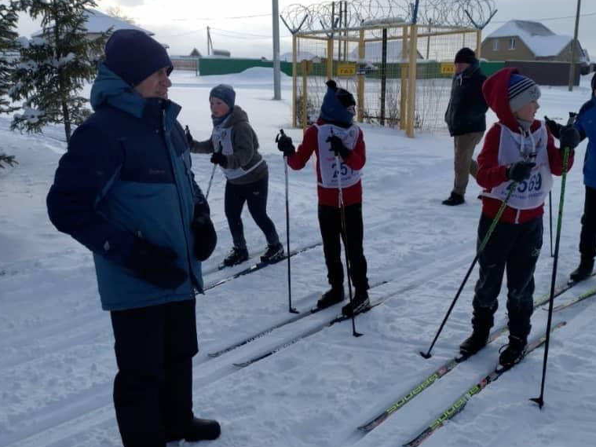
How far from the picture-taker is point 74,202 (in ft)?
7.70

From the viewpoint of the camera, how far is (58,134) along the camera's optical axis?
14.9m

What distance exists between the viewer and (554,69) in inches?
1891

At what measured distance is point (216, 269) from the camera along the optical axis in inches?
229

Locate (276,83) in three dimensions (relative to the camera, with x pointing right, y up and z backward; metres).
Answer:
(-0.83, 5.35, -22.53)

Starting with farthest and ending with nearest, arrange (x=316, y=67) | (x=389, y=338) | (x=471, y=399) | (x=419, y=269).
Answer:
1. (x=316, y=67)
2. (x=419, y=269)
3. (x=389, y=338)
4. (x=471, y=399)

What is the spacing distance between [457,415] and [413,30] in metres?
11.5

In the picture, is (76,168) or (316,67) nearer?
(76,168)

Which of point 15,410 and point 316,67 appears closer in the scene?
point 15,410

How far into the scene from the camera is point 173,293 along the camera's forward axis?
8.90 feet

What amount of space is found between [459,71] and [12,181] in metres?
6.87

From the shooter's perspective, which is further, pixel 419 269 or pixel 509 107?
pixel 419 269

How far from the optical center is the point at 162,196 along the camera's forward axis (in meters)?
2.61

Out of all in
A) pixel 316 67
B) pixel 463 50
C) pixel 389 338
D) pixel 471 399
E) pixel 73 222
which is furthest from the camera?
pixel 316 67

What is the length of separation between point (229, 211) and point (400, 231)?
7.13 ft

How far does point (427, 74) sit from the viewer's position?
14.5 meters

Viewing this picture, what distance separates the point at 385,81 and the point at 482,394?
12.6 metres

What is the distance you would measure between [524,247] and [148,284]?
242cm

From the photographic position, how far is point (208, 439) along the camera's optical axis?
310 cm

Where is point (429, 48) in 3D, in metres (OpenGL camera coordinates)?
(3.31, 4.41, -14.70)

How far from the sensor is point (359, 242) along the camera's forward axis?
4.62 metres

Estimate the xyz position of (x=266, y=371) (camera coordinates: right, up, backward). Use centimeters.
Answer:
(-21, -98, -380)

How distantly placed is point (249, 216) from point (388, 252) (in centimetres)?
222
